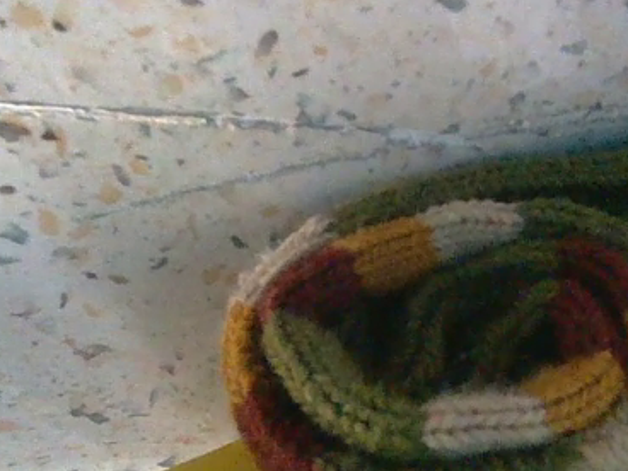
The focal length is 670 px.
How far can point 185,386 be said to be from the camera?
89 mm

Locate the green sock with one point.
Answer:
(449, 383)

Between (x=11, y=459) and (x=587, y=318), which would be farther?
(x=11, y=459)

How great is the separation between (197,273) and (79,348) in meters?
0.018

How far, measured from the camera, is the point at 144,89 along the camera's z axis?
5.9cm

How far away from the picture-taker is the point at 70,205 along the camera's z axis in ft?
0.219

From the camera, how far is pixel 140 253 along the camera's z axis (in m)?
0.072

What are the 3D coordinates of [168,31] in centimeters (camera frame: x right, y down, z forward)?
(-1.2, -1.7, 5.6)

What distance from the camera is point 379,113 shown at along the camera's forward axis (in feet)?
0.211

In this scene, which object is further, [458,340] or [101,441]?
[101,441]

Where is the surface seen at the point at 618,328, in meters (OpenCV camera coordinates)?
(0.028, 0.009, 0.059)

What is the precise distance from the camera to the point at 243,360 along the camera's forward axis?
6.2 centimetres

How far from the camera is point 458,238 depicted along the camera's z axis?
0.064 meters

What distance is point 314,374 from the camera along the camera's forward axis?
5.8 cm

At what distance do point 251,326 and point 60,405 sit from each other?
3.7cm

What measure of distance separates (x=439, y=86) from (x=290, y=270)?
0.023 meters

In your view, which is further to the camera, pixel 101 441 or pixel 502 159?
pixel 101 441
